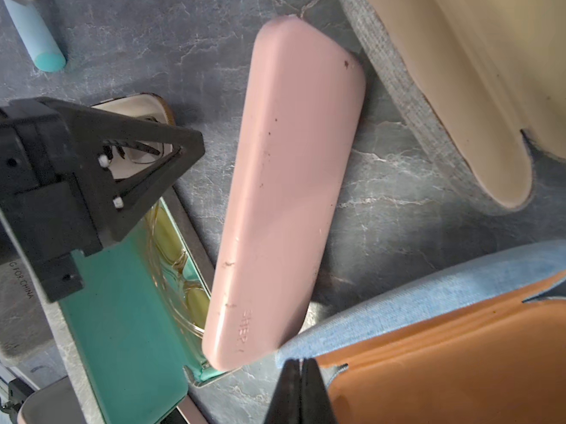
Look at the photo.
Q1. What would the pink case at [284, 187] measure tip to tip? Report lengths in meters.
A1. 0.163 meters

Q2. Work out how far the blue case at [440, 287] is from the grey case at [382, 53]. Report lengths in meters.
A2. 0.098 meters

